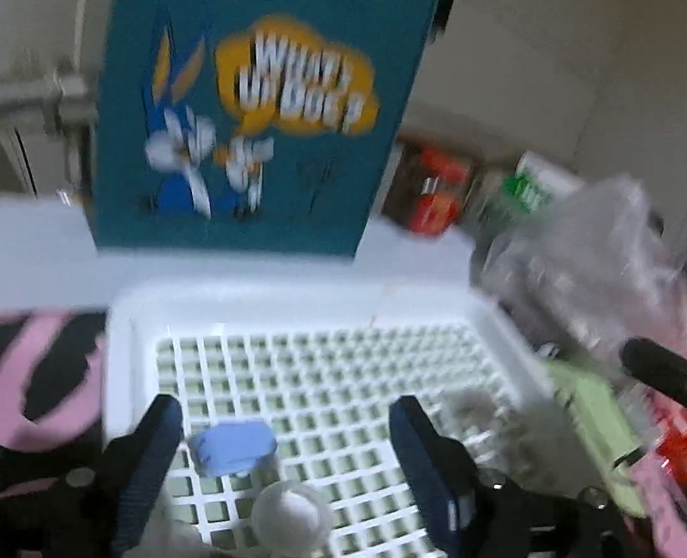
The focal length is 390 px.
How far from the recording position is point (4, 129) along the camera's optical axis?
0.853 ft

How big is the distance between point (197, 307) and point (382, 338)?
0.14 meters

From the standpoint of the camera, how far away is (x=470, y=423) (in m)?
0.26

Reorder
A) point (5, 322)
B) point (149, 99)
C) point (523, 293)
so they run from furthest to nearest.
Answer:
point (523, 293) > point (149, 99) > point (5, 322)

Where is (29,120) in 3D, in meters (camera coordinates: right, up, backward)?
(-0.294, 0.163, -0.261)

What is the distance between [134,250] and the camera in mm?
306

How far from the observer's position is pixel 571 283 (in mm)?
389

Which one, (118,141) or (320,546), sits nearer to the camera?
(320,546)

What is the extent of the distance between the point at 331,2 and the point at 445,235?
1.151 feet

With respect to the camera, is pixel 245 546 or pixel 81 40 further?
pixel 81 40

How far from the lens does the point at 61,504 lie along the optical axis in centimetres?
5.3

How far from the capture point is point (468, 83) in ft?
5.32

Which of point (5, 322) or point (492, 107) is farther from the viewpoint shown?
point (492, 107)

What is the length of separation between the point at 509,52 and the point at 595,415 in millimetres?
1858

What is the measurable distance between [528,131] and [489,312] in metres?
2.05

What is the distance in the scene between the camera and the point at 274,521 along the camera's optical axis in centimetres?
16.4

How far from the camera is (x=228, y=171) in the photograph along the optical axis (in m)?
0.31

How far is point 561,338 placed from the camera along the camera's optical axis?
38.6cm

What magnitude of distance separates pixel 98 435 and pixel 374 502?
16.0cm

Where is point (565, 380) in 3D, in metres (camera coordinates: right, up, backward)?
(0.240, -0.102, -0.355)

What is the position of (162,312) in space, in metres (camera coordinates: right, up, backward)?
(-0.116, -0.021, -0.230)

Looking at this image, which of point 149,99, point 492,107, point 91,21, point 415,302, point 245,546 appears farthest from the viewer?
point 492,107

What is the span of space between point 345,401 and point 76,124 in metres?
0.35
